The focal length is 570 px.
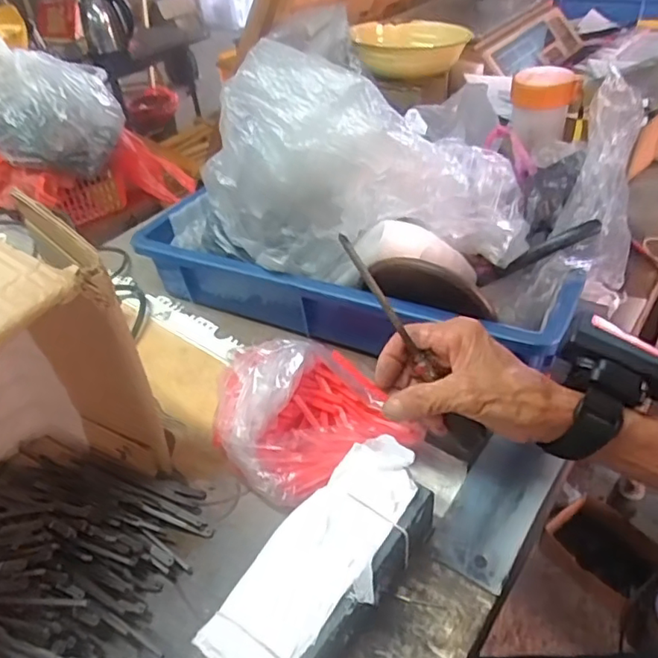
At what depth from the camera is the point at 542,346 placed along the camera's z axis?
414 mm

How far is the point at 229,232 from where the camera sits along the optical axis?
0.518 m

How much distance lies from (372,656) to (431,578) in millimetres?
61

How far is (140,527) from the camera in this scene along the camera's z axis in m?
0.395

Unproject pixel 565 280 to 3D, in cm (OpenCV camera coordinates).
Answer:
(18.8, -3.9, 46.1)

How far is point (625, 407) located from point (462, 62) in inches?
30.43

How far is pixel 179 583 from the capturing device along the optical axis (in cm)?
38.4

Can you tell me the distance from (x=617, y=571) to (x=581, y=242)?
31.38 inches

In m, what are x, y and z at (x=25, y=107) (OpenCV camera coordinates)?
(-0.440, -0.321, 0.809)

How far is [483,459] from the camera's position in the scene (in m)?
0.425

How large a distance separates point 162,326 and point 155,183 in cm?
48.8

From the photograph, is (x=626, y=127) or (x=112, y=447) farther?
(x=626, y=127)

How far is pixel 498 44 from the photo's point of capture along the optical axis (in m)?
0.998

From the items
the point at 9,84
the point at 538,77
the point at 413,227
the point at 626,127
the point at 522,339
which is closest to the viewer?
the point at 522,339

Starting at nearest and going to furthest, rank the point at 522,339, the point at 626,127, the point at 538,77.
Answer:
the point at 522,339 < the point at 626,127 < the point at 538,77

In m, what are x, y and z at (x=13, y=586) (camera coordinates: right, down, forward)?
(-0.194, 0.158, 0.349)

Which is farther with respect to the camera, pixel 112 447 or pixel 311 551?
pixel 112 447

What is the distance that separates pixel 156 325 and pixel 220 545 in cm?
26.2

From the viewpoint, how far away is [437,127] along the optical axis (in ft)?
2.349

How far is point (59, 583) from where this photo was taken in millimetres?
357

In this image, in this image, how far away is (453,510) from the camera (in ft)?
1.310

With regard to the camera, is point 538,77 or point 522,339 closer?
point 522,339

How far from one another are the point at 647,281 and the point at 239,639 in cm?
50.3
